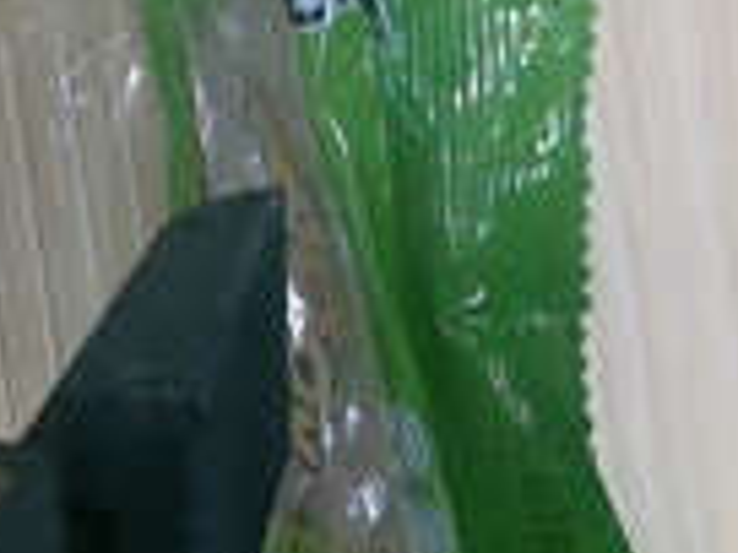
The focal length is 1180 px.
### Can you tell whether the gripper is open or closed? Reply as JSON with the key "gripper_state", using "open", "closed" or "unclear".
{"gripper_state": "unclear"}

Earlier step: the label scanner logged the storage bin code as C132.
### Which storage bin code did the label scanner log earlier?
The label scanner logged bin code C132.

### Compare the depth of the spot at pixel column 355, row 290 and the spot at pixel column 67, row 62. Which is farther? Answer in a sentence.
The spot at pixel column 67, row 62, it's more distant.

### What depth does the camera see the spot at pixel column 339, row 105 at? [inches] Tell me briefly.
4.7 inches from the camera.

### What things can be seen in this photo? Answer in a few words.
A shiny green and clear packet, a dark gripper finger, a pale wood-grain surface

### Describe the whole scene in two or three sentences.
A shiny plastic packet with green and see-through areas lies on a pale wood-grain surface, its zigzag-cut edge on the right. A dark gripper finger reaches in from the lower left and overlaps the packet. The picture is blurry, so the printing on the packet is hard to read.

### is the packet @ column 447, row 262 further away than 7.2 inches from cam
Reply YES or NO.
NO

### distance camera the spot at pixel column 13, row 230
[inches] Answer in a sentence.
It's about 9.4 inches away.

